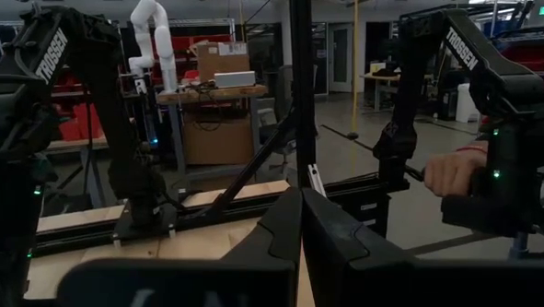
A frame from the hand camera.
additional distance the surface at [138, 76] beyond the surface at [36, 87]: 69 in
camera-to-surface at [1, 100] distance: 11 in
the surface at [179, 88]–the surface at [150, 168] distance: 68 in
the surface at [150, 168] observed depth: 23 in
